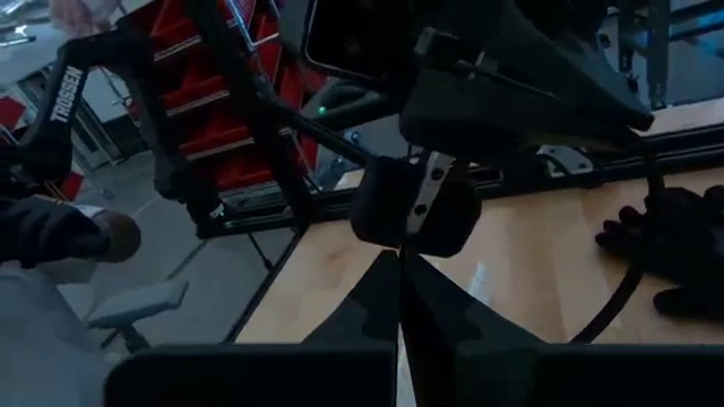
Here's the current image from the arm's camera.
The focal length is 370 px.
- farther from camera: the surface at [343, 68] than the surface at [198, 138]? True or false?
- false
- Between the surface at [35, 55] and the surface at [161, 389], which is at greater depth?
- the surface at [35, 55]
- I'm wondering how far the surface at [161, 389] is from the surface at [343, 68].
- 0.153m
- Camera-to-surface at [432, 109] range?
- 0.144m
